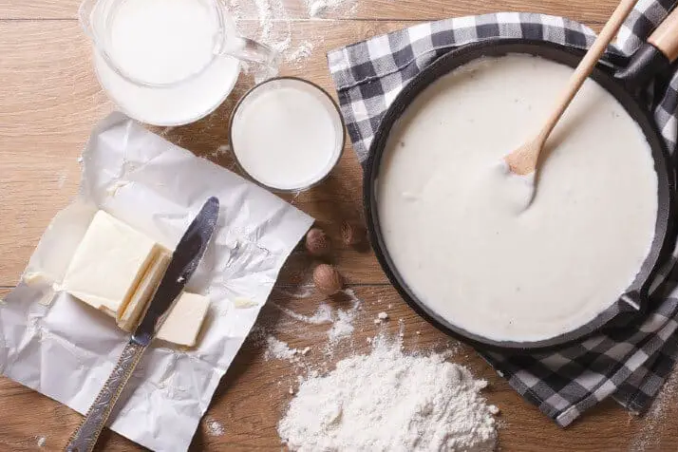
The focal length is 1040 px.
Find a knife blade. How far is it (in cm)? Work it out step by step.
Location: (179, 271)
Endpoints: (140, 343), (217, 198)
Size in pixels = √((217 - 140)² + (343 - 198)²) = 164 px
Real size ≈ 13.2 cm
Distance = focal length · real size / size in pixels = 1040 · 13.2 / 164 = 83.7 cm
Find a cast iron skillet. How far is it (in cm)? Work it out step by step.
Location: (555, 56)
Endpoints: (384, 119), (660, 250)
Size in pixels = √((660 - 384)² + (250 - 119)²) = 306 px
Real size ≈ 23.1 cm
Distance = focal length · real size / size in pixels = 1040 · 23.1 / 306 = 78.5 cm
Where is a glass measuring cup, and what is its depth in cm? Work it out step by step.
Location: (166, 45)
Endpoints: (83, 1), (273, 73)
Size in pixels = √((273 - 83)² + (73 - 1)²) = 203 px
Real size ≈ 15.8 cm
Distance = focal length · real size / size in pixels = 1040 · 15.8 / 203 = 80.9 cm
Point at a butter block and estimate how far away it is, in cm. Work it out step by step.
Location: (109, 264)
Endpoints: (87, 303), (131, 227)
Size in pixels = √((131 - 87)² + (303 - 227)²) = 88 px
Real size ≈ 7.0 cm
Distance = focal length · real size / size in pixels = 1040 · 7.0 / 88 = 82.7 cm
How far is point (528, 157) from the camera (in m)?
0.77
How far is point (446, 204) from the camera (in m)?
0.79
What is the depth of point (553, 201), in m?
0.79
